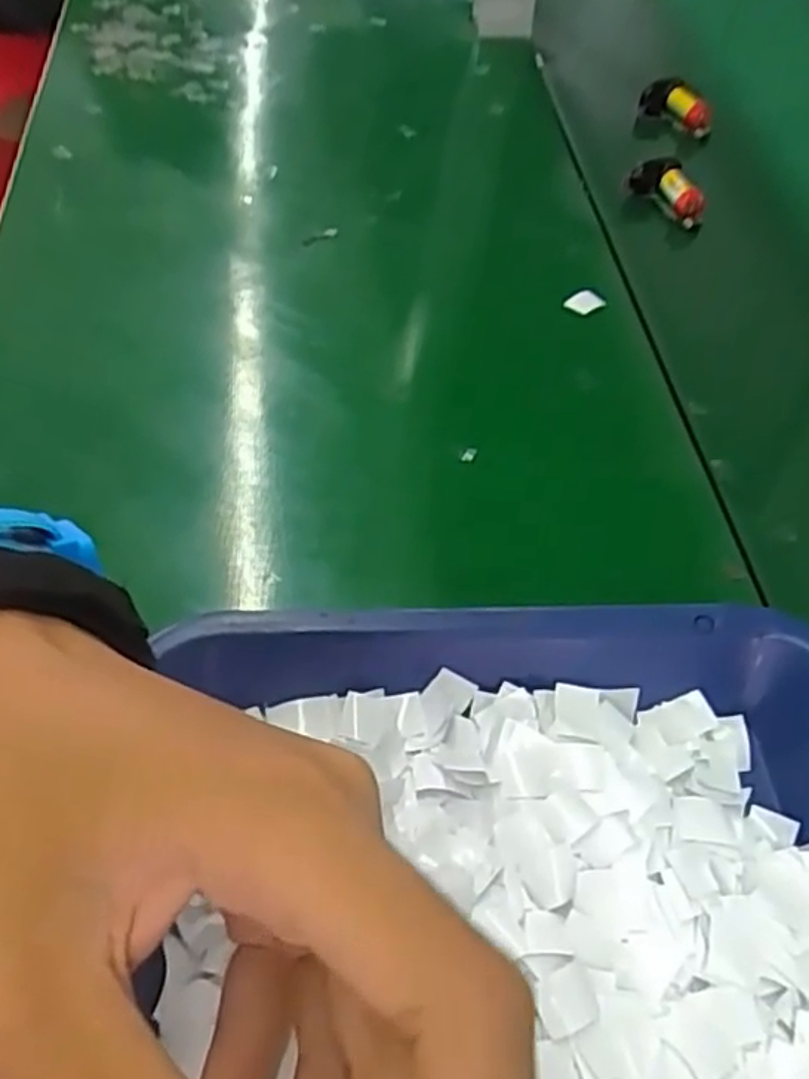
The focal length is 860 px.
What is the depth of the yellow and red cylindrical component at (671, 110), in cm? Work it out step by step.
Edge pixels: (640, 95), (712, 121)
Real size ~ 5.2 cm
Apparent size = sqrt((712 - 640)**2 + (121 - 95)**2) = 77 px
Depth = focal length * real size / apparent size = 860 * 5.2 / 77 = 58.1 cm
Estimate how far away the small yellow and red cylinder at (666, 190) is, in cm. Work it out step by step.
Edge pixels: (630, 171), (702, 219)
Real size ~ 5.2 cm
Apparent size = sqrt((702 - 630)**2 + (219 - 171)**2) = 87 px
Depth = focal length * real size / apparent size = 860 * 5.2 / 87 = 51.4 cm
